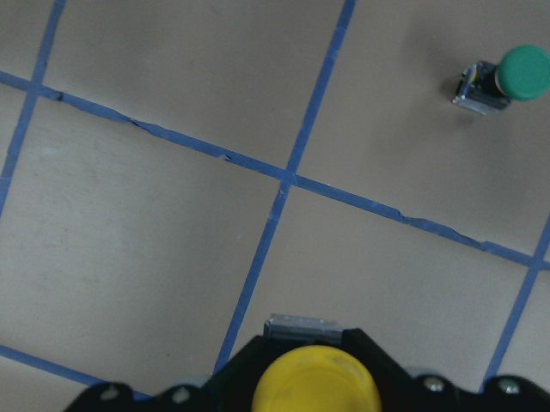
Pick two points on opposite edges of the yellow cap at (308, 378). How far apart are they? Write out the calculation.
Actual size ≈ 3.5 cm
Edge pixels: (260, 378), (372, 378)
Apparent size = 372 − 260 = 112 px
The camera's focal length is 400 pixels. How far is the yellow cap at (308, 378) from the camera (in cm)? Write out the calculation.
Distance = focal length × actual size / apparent size = 400 × 3.5 / 112 = 12.5 cm
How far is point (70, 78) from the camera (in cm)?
35.3
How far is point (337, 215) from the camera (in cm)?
36.1
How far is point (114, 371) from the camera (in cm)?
37.6
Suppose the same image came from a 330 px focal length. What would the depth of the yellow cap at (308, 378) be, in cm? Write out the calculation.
Distance = focal length × actual size / apparent size = 330 × 3.5 / 112 = 10.3 cm
